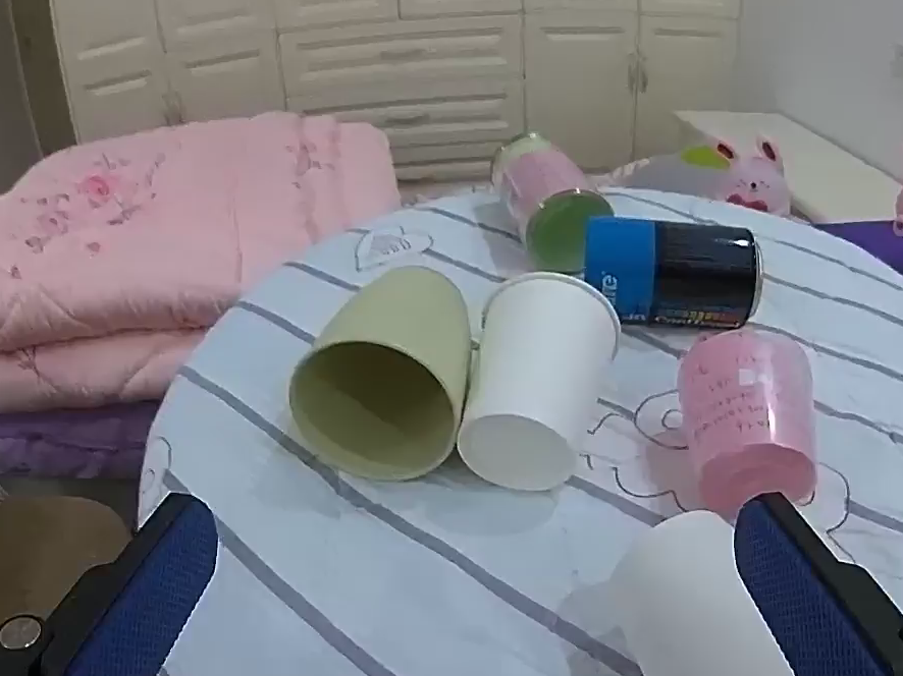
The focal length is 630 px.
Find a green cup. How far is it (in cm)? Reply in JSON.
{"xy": [380, 389], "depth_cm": 32.4}
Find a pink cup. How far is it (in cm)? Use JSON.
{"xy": [748, 380], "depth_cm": 24.8}
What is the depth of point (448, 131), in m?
2.029
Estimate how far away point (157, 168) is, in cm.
117.2
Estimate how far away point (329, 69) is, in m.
1.871
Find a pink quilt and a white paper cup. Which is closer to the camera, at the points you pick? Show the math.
Pink quilt: pixel (74, 288), depth: about 76.0 cm
White paper cup: pixel (549, 339), depth: about 28.0 cm
Compare the depths: 28.0 < 76.0
Answer: white paper cup
